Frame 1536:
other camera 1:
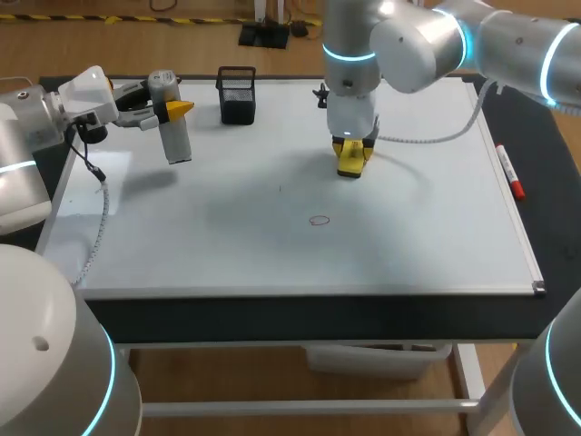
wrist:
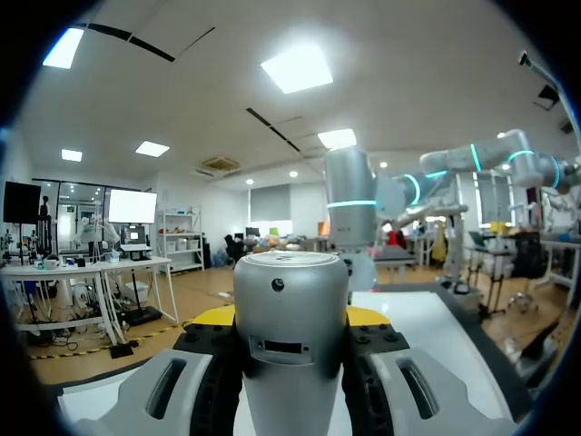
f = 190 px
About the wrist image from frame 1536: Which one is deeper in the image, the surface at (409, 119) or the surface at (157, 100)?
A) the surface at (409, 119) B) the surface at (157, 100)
A)
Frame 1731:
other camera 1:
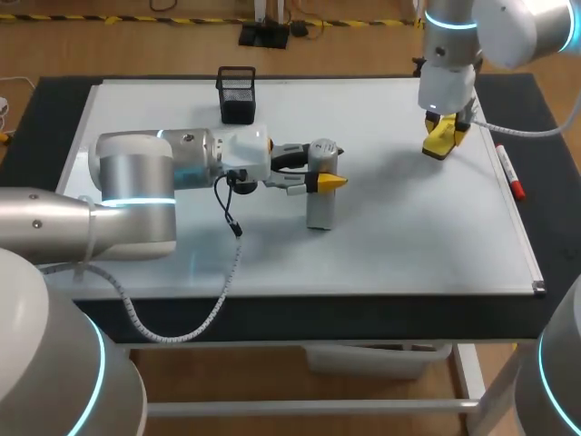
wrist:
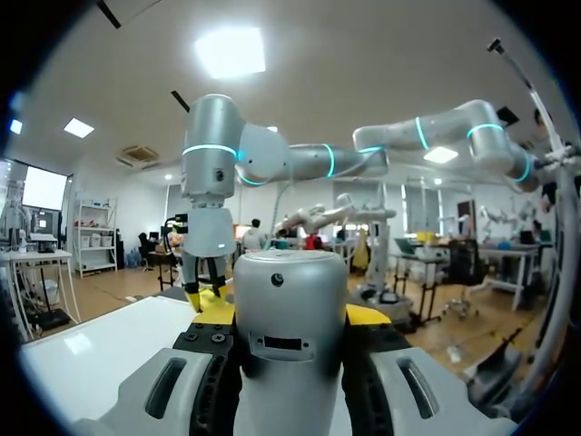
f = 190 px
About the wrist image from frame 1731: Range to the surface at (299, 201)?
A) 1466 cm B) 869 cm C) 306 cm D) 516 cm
D)
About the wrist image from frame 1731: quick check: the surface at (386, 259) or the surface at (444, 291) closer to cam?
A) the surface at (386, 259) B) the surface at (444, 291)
A)
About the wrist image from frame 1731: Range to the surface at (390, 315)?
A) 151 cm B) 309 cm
A)
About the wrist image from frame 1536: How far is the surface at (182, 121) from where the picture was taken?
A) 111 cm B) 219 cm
B)
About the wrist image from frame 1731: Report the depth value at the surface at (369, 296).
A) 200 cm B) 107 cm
A)
